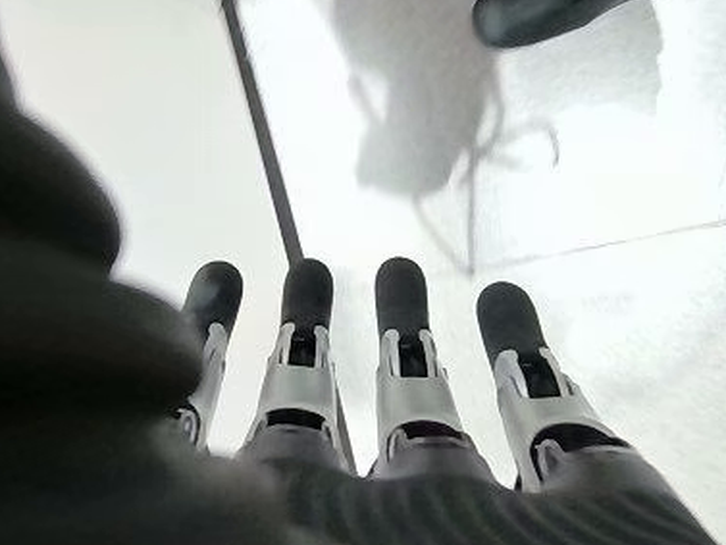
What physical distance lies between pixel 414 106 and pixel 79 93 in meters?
0.32

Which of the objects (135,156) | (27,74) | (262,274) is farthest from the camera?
(262,274)

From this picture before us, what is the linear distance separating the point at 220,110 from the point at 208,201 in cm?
9.8

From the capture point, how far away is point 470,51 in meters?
0.53

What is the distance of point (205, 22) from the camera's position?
489mm

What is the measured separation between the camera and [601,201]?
0.52 meters

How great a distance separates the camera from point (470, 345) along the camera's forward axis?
0.58 m

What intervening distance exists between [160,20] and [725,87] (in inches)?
17.41

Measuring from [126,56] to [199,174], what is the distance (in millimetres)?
96

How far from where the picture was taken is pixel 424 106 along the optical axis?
1.809 feet

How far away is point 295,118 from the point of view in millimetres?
582

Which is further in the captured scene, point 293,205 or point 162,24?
point 293,205

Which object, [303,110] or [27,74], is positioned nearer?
[27,74]

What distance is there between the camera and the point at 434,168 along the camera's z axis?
559 millimetres

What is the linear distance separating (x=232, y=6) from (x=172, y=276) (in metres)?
0.32

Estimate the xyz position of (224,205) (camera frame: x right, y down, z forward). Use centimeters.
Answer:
(-11.2, -5.5, 45.5)

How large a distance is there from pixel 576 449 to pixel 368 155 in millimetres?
505

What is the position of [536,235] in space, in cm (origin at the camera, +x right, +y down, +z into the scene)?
(15.6, -3.4, 54.4)

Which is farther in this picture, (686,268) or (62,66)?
(686,268)

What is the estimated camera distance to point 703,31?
1.588 feet

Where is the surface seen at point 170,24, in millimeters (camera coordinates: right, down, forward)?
(-150, -194, 434)

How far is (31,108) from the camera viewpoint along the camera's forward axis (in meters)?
0.28

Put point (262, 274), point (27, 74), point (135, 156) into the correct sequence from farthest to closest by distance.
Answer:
point (262, 274)
point (135, 156)
point (27, 74)
